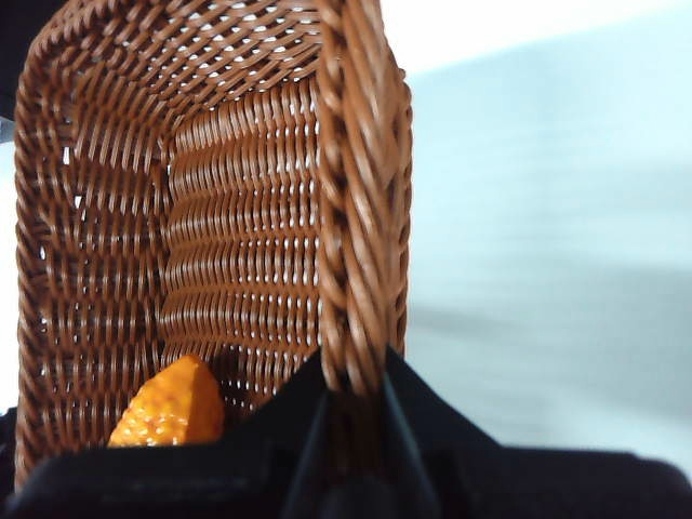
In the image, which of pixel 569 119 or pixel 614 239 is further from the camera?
pixel 569 119

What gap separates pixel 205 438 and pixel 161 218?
0.12 m

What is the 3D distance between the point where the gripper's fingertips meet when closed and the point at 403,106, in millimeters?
71

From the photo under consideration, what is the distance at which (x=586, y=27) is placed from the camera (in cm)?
28.7

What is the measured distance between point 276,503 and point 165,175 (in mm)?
226

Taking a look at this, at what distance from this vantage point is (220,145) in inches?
9.29

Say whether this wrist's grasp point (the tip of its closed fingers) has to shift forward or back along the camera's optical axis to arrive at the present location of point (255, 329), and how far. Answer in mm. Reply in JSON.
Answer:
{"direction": "forward", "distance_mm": 78}

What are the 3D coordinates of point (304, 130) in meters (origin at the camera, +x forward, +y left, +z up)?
(0.207, 0.021, 0.054)

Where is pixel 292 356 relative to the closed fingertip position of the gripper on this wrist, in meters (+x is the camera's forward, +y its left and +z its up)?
(0.065, 0.025, -0.014)

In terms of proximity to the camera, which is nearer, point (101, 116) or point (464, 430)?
point (464, 430)

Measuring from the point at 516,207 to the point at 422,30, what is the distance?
0.16 meters

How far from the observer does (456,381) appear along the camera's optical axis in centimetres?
27.7

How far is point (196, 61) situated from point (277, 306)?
0.372ft

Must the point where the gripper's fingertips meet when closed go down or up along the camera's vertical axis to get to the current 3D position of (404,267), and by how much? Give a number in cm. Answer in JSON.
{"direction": "up", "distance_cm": 2.3}

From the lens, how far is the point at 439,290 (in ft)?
0.97

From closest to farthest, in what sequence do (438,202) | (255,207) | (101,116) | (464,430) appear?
(464,430) < (255,207) < (101,116) < (438,202)

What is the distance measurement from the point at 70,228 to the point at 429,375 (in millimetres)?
204

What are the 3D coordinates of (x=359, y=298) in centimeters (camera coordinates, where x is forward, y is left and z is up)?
(10.5, -0.1, -0.9)

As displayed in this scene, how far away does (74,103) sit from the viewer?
231 mm

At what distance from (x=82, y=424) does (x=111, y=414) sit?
0.043 feet

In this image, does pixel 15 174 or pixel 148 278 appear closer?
pixel 15 174

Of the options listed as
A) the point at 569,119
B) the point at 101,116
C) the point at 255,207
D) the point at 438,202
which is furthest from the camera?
the point at 438,202

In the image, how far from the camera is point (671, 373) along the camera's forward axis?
223 millimetres

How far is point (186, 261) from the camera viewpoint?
24.5 centimetres

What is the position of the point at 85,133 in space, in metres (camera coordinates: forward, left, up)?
(0.236, 0.129, 0.060)

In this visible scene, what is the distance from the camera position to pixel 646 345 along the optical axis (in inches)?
9.12

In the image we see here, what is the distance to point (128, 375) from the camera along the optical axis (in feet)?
0.79
